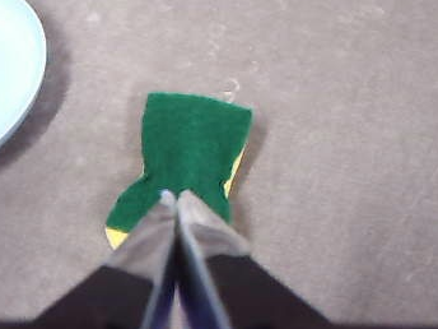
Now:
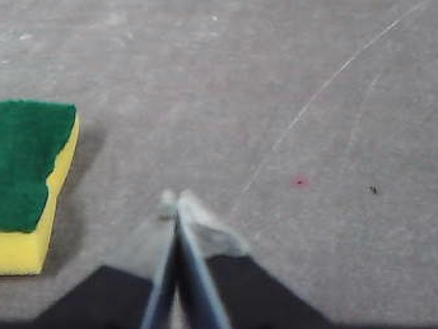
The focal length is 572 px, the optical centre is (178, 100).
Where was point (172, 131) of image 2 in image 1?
[333, 136]
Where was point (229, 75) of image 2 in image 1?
[393, 73]
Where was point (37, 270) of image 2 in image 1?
hidden
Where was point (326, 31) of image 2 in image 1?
out of view
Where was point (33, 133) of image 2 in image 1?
[216, 137]
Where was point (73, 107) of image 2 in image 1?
[249, 110]
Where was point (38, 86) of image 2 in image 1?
[202, 48]
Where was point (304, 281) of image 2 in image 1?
out of view
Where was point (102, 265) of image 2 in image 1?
on the gripper
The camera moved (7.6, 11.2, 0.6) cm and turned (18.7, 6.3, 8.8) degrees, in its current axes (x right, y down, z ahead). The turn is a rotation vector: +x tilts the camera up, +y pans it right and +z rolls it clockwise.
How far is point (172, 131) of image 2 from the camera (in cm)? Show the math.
Same point in image 1: (333, 136)
Lens distortion: small
Corrected for the turn = (333, 136) rotated by (-18.7, -6.3, -8.8) degrees = (294, 309)
Parallax in y = 309 - 131 = 178 px
Pixels from centre = 309 - 100 = 209 px
Depth = (focal length × move down - pixels from centre × move ahead) / parallax = (572 × 11.2 - 209 × 0.6) / 178 = (6406.4 - 125.4) / 178 = 6281 / 178 = 35.3 cm
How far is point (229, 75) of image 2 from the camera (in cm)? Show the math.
Same point in image 1: (393, 73)
Lens distortion: small
Corrected for the turn = (393, 73) rotated by (-18.7, -6.3, -8.8) degrees = (337, 233)
Parallax in y = 233 - 75 = 158 px
Pixels from centre = 233 - 100 = 133 px
Depth = (focal length × move down - pixels from centre × move ahead) / parallax = (572 × 11.2 - 133 × 0.6) / 158 = (6406.4 - 79.8) / 158 = 6326.6 / 158 = 40.0 cm
